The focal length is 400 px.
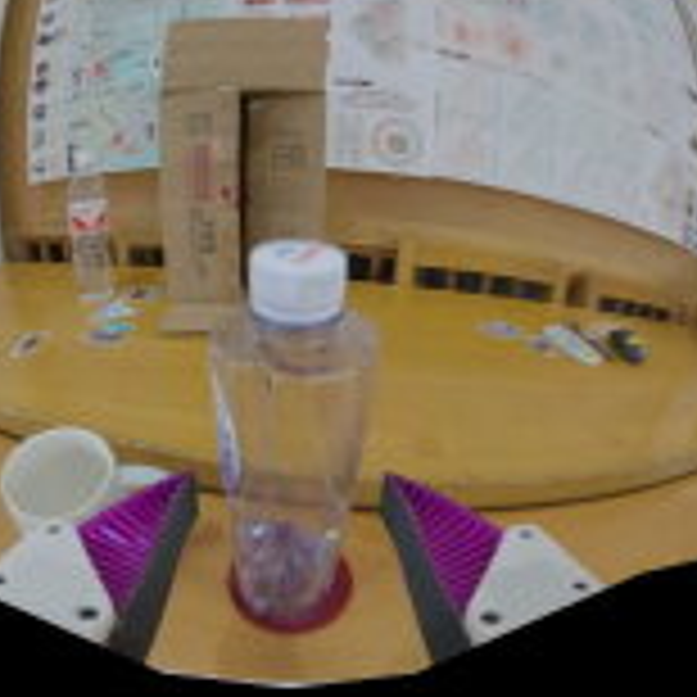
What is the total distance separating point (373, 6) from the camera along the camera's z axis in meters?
0.488

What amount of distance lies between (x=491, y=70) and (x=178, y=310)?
666mm

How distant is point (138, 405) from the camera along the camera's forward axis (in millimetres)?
326

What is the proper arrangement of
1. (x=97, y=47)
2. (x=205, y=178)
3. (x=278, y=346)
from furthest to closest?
(x=97, y=47) > (x=205, y=178) > (x=278, y=346)

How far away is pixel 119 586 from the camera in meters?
0.072

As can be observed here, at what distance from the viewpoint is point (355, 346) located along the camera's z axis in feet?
0.450

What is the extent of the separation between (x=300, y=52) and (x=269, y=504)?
50.4 centimetres

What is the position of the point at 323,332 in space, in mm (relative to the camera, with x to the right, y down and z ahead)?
(-8, -5, 130)

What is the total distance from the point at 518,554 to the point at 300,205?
0.508 m

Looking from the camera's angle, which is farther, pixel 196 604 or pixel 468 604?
pixel 196 604

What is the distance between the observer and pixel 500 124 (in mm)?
588

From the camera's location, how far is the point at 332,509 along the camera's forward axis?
0.538ft

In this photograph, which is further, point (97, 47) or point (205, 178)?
point (97, 47)

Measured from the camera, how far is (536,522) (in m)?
0.311

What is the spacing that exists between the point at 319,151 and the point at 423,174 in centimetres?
22.7

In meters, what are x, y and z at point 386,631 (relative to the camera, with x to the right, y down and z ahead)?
(0.035, 0.195, 0.220)

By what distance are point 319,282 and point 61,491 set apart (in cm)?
24.5

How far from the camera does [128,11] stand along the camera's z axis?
0.453m

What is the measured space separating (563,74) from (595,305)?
0.476m

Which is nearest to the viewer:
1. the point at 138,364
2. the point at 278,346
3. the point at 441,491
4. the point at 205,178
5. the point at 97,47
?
the point at 278,346

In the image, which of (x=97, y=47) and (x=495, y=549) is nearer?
(x=495, y=549)

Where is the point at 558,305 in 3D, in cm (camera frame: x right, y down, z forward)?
(42.0, -7.8, 69.9)

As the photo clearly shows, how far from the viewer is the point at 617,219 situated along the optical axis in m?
0.660
